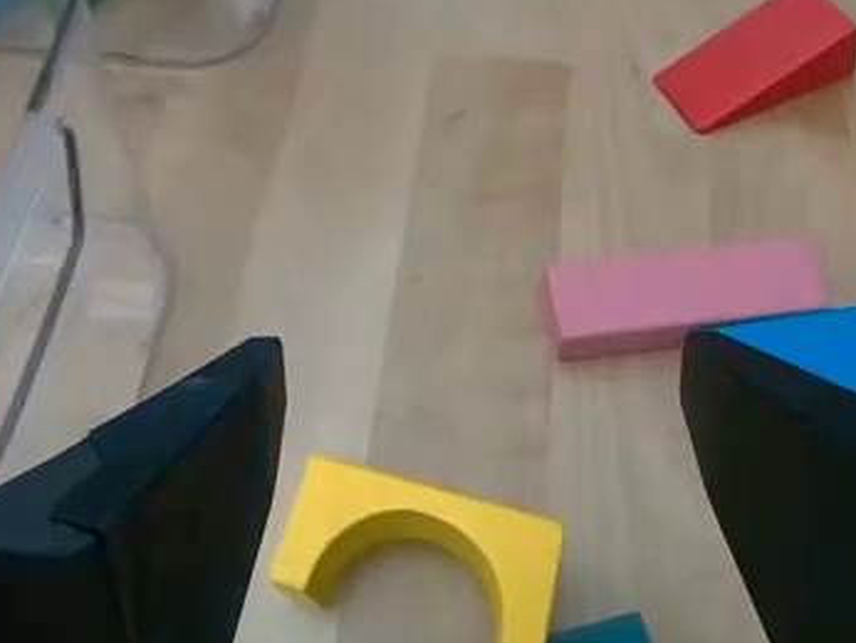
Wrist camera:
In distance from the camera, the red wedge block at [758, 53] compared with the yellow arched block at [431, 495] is farther.
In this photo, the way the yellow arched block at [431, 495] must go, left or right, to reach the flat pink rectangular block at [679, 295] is right.
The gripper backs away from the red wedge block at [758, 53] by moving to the left.
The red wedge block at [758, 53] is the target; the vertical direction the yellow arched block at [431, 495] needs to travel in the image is up.
